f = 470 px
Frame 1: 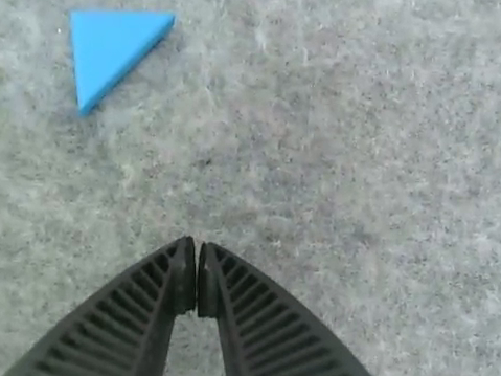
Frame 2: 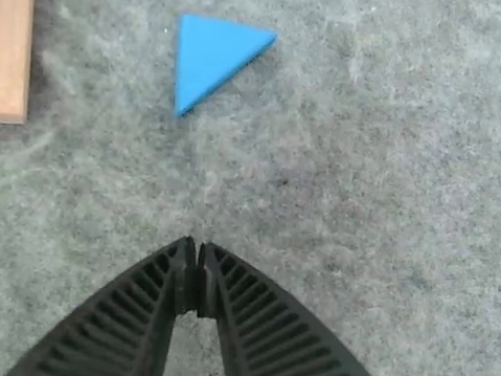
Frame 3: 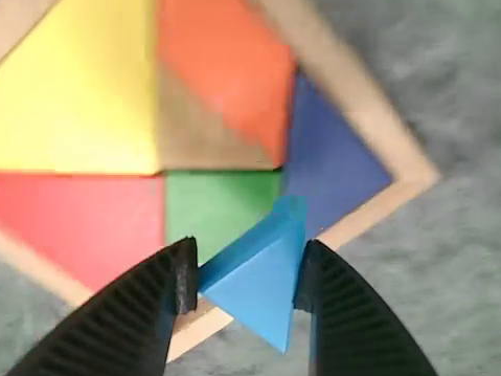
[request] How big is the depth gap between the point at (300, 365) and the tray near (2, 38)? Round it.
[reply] approximately 9 centimetres
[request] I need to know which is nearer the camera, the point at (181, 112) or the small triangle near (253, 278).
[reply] the small triangle near (253, 278)
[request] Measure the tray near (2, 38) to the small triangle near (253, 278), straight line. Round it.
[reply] approximately 11 centimetres
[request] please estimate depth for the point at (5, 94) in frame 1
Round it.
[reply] approximately 15 centimetres
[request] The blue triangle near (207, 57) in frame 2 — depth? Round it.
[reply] approximately 16 centimetres
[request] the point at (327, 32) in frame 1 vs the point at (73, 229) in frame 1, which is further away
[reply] the point at (327, 32) in frame 1
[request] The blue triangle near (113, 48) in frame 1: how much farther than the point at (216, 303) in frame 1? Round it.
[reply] approximately 4 centimetres
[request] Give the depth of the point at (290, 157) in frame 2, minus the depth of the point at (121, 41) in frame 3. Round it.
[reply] 3 centimetres
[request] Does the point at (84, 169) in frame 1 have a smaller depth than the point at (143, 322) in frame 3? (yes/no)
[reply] no
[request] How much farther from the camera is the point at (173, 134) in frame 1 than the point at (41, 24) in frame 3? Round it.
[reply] 3 centimetres
